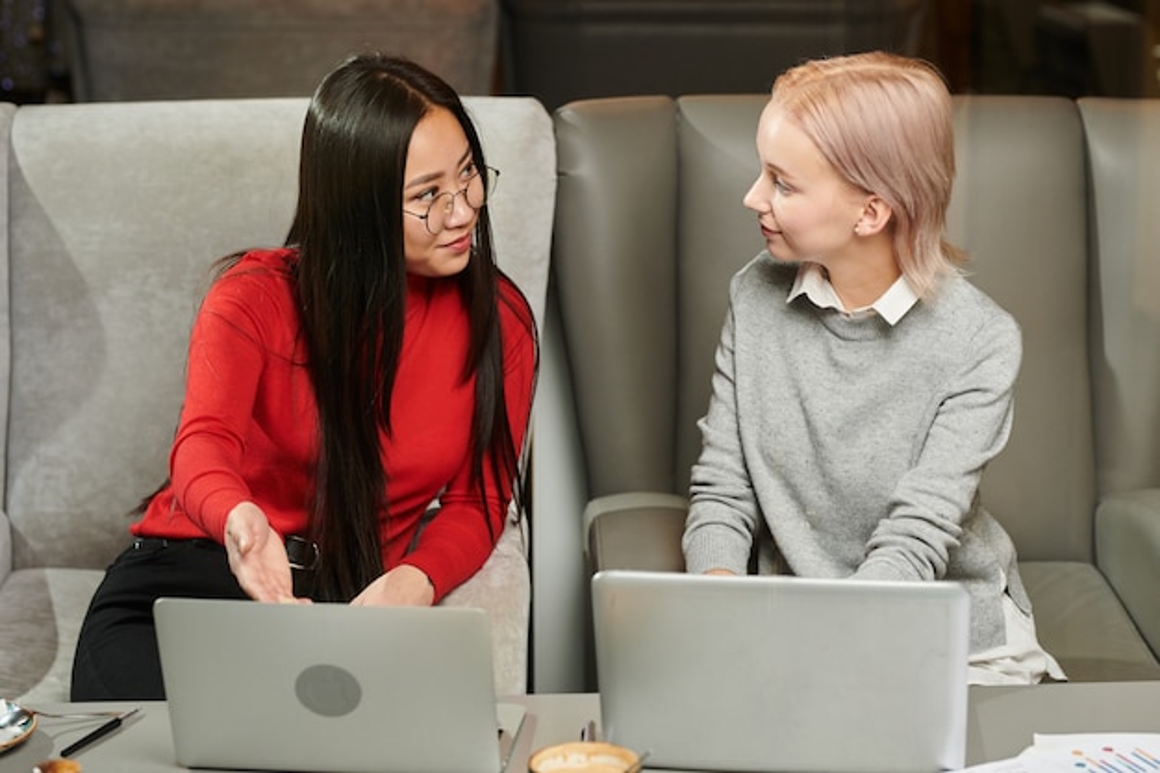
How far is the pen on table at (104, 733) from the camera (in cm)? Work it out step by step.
Edge pixels: (61, 757), (138, 709)
Real span ≈ 8.4 cm
Span in pixels = √((138 − 61)² + (757 − 709)²) = 91 px
Focal length ≈ 2830 px
Depth = focal length × real span ÷ span in pixels = 2830 × 8.4 ÷ 91 = 261.2 cm
